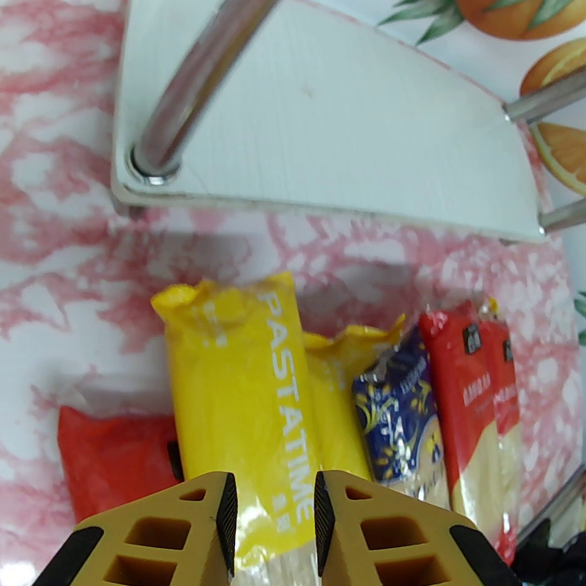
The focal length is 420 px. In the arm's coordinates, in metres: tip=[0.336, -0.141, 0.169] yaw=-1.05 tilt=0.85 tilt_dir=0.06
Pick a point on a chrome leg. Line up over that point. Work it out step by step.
Chrome leg: at (198, 73)
Going straight down, the gripper lands at: (136, 426)
Error right in the image ≈ -0.015 m (measured in the arm's xy plane; from this camera angle, the point appears right of the landing spot)
Error up in the image ≈ 0.121 m
Image right, in the arm's axes = (cos(yaw), sin(yaw)) = (cos(-1.05), sin(-1.05)) = (0.498, -0.867)
Image up, in the arm's axes = (-sin(yaw), cos(yaw)) = (0.867, 0.498)
Move = error right × image right + error up × image up = -0.015 × (0.498, -0.867) + 0.121 × (0.867, 0.498) = (0.097, 0.073) m
Goal = tip + move = (0.336, -0.141) + (0.097, 0.073) = (0.433, -0.068) m
Length of the move = √(0.097² + 0.073²) = 0.121 m
Lined up already (within 0.02 m)? 0.121 ≥ 0.02, so no
